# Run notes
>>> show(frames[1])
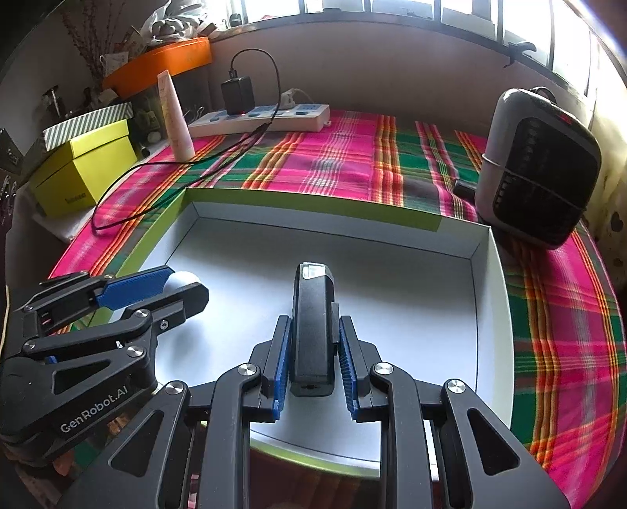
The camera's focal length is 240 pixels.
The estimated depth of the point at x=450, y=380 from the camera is 6.5 cm.
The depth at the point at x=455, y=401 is 5.6 cm.
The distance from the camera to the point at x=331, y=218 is 16.6 cm.
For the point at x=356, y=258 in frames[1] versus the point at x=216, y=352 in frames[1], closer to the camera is the point at x=216, y=352 in frames[1].
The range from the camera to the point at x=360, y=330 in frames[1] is 13.3 cm.
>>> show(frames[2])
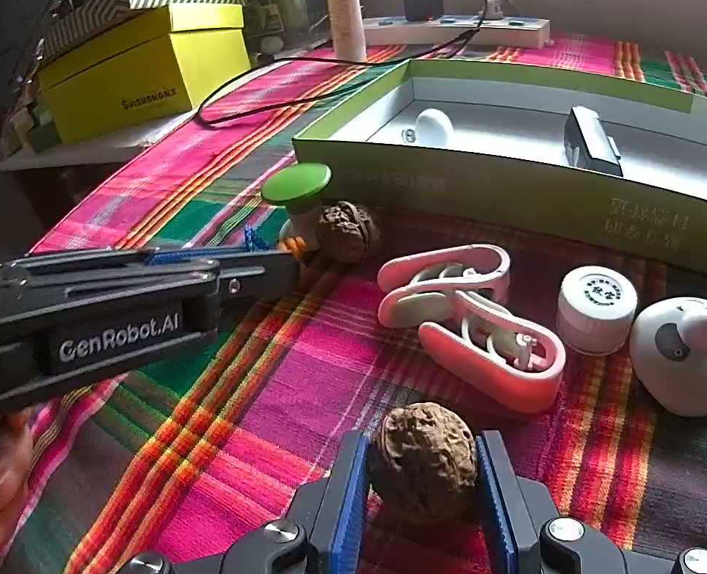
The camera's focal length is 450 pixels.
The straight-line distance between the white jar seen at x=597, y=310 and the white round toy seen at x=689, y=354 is 3.3 cm.
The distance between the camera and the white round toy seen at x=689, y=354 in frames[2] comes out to 10.8 cm.
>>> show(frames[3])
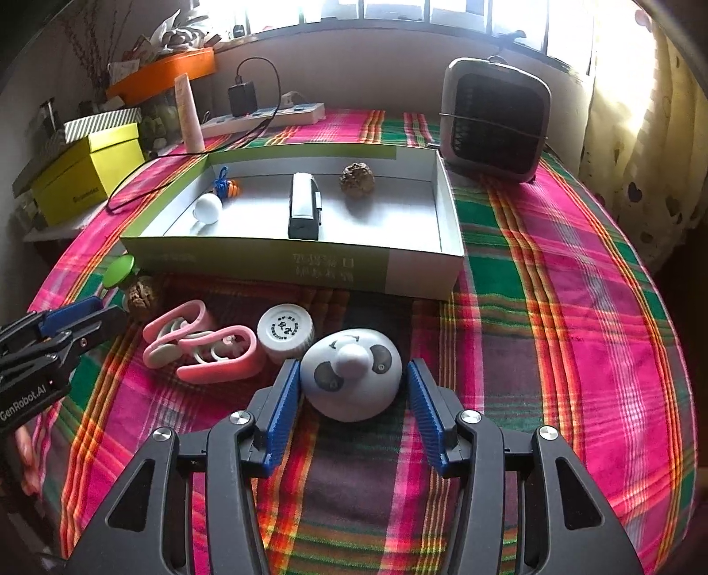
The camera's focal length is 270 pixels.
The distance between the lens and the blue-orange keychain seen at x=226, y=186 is 22.2 cm.
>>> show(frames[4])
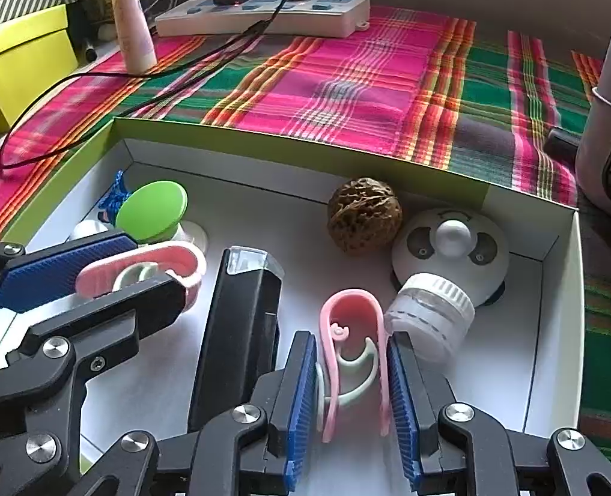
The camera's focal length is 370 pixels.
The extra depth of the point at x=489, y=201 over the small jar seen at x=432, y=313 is 2.0 cm.
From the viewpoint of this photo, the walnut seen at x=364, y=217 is 13.2 cm away.
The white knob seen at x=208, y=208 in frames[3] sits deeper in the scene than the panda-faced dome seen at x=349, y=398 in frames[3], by 8.8 cm.
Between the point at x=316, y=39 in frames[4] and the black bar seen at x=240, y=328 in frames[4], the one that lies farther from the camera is the point at x=316, y=39 in frames[4].
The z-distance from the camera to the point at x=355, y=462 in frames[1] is 8.6 cm.
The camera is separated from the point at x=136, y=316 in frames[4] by 9.7 cm.
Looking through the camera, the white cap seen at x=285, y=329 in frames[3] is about 12.1 cm away.
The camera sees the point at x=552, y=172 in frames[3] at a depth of 29.8 cm.
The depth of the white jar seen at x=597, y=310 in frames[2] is 12.6 cm.
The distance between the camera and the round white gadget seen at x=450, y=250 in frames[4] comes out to 12.1 cm.
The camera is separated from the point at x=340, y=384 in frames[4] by 11.1 cm.
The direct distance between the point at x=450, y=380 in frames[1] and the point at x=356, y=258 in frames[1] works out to 10.9 cm.
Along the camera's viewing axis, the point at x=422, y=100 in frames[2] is 31.8 cm out.
